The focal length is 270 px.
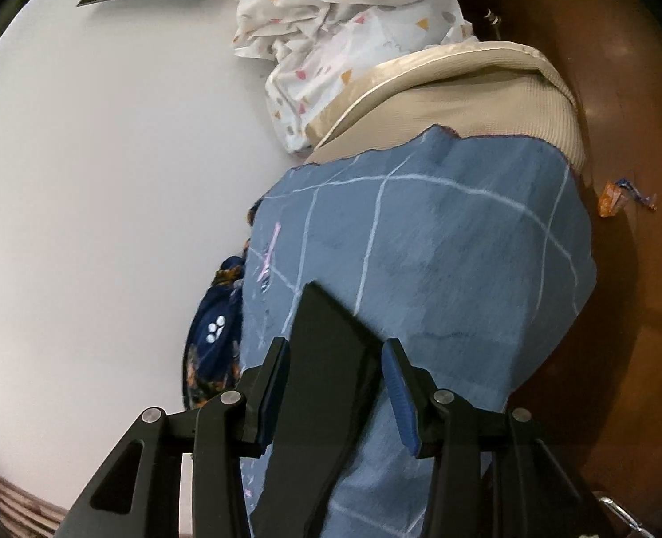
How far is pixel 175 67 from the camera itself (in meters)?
0.550

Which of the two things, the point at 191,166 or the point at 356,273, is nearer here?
the point at 356,273

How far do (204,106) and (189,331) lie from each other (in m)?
0.639

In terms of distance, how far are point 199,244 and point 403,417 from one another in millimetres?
724

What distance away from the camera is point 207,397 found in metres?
0.582

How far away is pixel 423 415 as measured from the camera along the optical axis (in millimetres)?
68

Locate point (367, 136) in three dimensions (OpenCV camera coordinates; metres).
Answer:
(0.048, -0.173, 0.327)

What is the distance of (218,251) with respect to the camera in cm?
70.3

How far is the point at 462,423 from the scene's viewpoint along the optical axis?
0.061m

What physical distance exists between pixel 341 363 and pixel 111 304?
771 mm

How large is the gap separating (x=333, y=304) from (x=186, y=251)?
609 millimetres

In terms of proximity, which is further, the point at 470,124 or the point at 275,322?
the point at 275,322

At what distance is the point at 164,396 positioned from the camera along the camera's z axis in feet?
2.264

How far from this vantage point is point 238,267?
0.689 metres

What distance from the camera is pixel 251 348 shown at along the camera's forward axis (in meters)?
0.490

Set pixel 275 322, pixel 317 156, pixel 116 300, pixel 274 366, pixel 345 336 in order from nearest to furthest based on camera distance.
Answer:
pixel 274 366, pixel 345 336, pixel 275 322, pixel 317 156, pixel 116 300

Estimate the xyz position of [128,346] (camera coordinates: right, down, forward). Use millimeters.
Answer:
(-610, 230, 633)

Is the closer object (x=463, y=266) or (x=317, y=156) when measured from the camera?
(x=463, y=266)

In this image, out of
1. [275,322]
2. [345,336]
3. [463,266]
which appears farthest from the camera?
[275,322]

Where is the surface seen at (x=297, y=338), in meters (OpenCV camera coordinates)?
(-0.031, 0.063, 0.245)

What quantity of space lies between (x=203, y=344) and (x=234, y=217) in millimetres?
349

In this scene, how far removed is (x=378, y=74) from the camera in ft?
1.007

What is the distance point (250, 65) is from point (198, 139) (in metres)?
0.286
